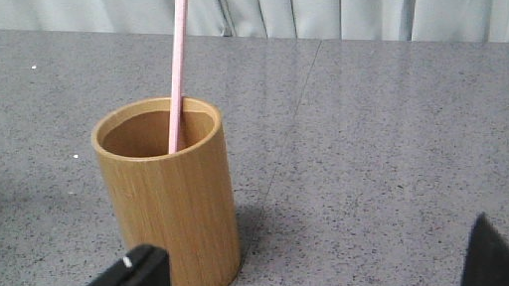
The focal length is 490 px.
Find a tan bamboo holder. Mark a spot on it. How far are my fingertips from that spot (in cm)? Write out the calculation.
Where the fingertips would meet: at (316, 276), depth ~ 11.7 cm
Tan bamboo holder: at (173, 203), depth ~ 30.6 cm
Forward = object depth - fingertip depth = 30.6 - 11.7 = 18.9 cm
Right of the fingertips ~ -8.4 cm
Down from the fingertips ~ 0.6 cm
Total distance = sqrt(forward**2 + right**2 + down**2) = sqrt(18.9**2 + (-8.4)**2 + 0.6**2) = 20.7 cm
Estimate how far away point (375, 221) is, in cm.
42.3
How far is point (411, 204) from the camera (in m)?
0.441
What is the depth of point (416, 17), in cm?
73.8
